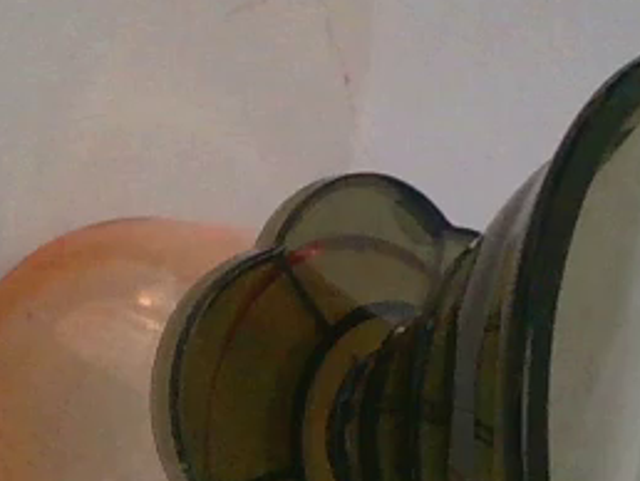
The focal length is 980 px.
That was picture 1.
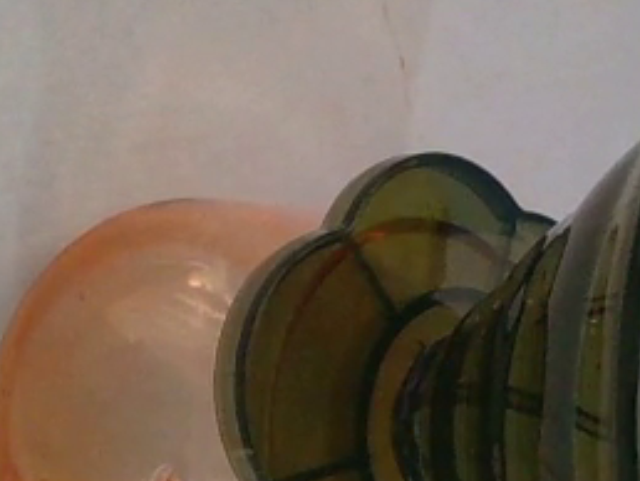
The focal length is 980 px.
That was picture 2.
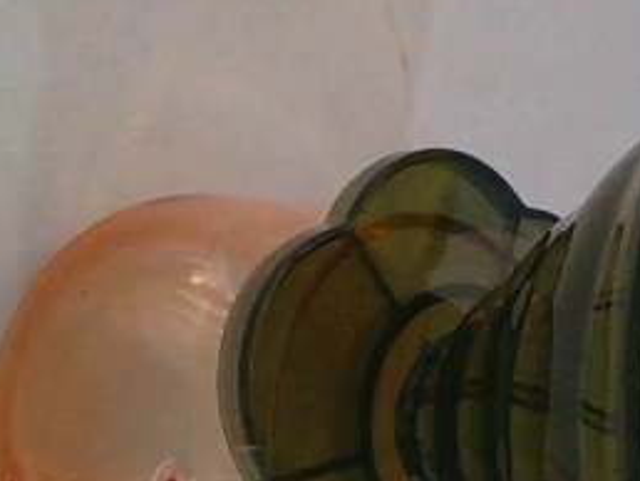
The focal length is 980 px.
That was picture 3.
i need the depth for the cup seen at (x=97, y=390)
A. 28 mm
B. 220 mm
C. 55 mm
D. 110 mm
B
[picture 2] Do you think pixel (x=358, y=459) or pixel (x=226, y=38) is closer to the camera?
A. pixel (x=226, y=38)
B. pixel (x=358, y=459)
B
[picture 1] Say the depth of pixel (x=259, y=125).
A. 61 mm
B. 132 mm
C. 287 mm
C
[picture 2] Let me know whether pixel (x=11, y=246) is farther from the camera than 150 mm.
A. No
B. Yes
B
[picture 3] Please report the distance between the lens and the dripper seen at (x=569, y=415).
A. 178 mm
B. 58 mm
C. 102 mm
C
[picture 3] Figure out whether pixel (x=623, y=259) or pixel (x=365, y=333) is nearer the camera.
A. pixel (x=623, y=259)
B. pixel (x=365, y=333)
A
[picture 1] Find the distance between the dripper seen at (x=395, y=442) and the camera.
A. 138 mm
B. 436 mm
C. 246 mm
A
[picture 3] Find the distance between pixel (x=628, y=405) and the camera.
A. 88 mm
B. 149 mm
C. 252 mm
A
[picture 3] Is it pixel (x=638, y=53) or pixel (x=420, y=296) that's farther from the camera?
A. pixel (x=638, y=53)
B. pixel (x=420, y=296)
A
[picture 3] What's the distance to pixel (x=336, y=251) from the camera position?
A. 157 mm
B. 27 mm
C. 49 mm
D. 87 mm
A
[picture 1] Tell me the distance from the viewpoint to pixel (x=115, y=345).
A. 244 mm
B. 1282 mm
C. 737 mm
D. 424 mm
A
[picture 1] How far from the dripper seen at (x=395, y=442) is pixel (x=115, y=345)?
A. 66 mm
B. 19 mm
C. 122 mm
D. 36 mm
C
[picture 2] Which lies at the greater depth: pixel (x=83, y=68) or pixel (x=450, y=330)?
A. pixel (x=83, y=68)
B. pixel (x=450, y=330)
A
